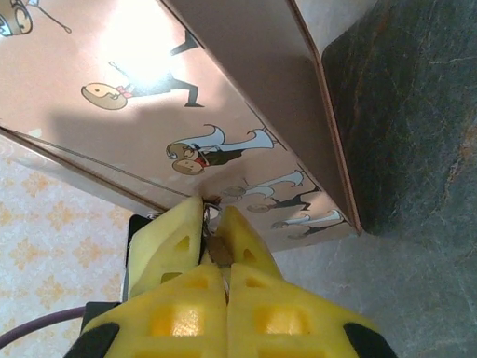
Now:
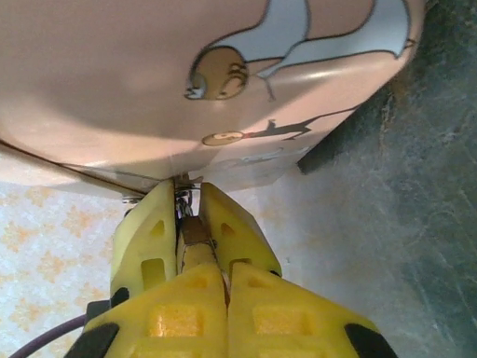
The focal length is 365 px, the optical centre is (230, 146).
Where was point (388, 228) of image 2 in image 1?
[442, 254]
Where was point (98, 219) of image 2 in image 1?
[108, 254]
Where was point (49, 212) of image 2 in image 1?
[64, 237]
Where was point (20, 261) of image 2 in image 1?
[22, 279]
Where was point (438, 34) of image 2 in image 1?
out of view
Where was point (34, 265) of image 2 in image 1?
[34, 286]
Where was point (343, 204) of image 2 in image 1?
[395, 245]
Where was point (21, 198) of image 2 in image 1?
[42, 218]
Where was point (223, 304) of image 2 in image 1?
on the gripper
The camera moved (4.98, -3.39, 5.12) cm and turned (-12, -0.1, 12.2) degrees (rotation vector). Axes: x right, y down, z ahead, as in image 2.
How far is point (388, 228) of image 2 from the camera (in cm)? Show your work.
Match in image 1: (442, 254)
Lens distortion: small
Without the rotation = (442, 254) rotated by (12, 0.1, -12.2) degrees = (447, 130)
Parallax in y = 130 - 228 = -98 px
Pixels from centre = 130 - 146 = -16 px
Depth = (focal length * move down - pixels from centre * move ahead) / parallax = (365 * (-3.39) - (-16) * 5.12) / (-98) = (-1237.35 - (-81.92)) / (-98) = -1155.43 / (-98) = 11.8 cm
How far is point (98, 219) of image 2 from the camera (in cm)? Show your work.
Match in image 1: (108, 254)
Lens distortion: small
Without the rotation = (108, 254) rotated by (12, 0.1, -12.2) degrees = (131, 197)
Parallax in x = 131 - 98 = 33 px
Pixels from centre = 131 - 230 = -99 px
Depth = (focal length * move right - pixels from centre * move ahead) / parallax = (365 * 4.98 - (-99) * 5.12) / 33 = (1817.7 - (-506.88)) / 33 = 2324.58 / 33 = 70.4 cm
